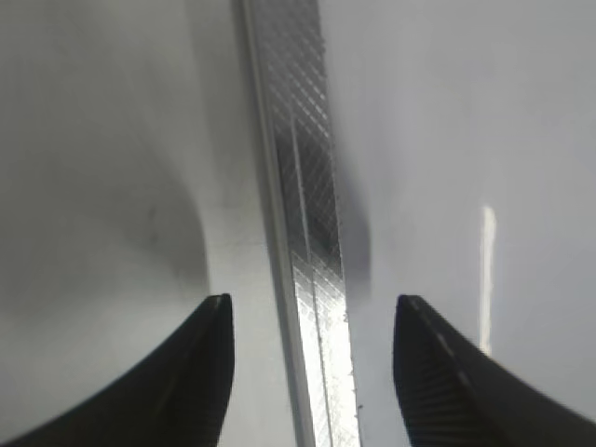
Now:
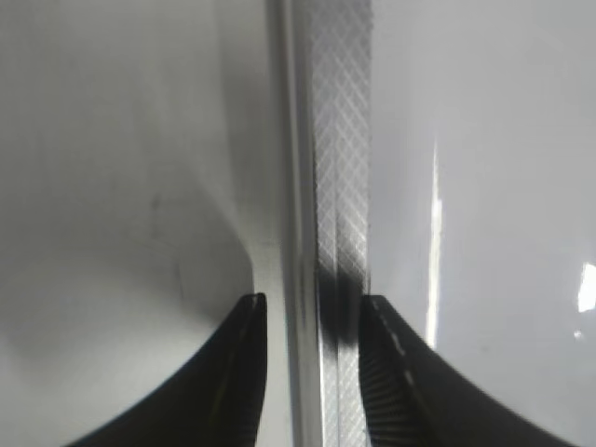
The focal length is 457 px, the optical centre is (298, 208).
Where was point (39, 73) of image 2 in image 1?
[52, 107]
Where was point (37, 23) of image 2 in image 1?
[49, 68]
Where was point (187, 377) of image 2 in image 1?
on the gripper
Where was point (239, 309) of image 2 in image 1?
on the gripper
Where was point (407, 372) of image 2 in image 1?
on the gripper
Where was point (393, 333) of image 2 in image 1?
on the gripper
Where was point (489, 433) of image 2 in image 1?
on the gripper
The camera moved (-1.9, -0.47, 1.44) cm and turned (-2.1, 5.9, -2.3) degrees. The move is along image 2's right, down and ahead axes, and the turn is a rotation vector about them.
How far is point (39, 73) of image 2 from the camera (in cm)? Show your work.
Match in image 1: (52, 107)
Lens distortion: small
With the camera's turn undone = (52, 107) rotated by (2.1, -5.9, 2.3) degrees = (-10, 71)
Shift in x = -10 - 39 = -49 px
Pixels from centre = -10 - 298 = -308 px
Depth = (focal length · move right - pixels from centre · move ahead) / shift = (457 · (-1.9) - (-308) · 1.44) / (-49) = (-868.3 - (-443.52)) / (-49) = -424.78 / (-49) = 8.7 cm
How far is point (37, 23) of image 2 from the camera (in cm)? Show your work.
Match in image 1: (49, 68)
Lens distortion: small
With the camera's turn undone = (49, 68) rotated by (2.1, -5.9, 2.3) degrees = (-13, 28)
Shift in x = -13 - 37 = -50 px
Pixels from centre = -13 - 298 = -311 px
Depth = (focal length · move right - pixels from centre · move ahead) / shift = (457 · (-1.9) - (-311) · 1.44) / (-50) = (-868.3 - (-447.84)) / (-50) = -420.46 / (-50) = 8.4 cm
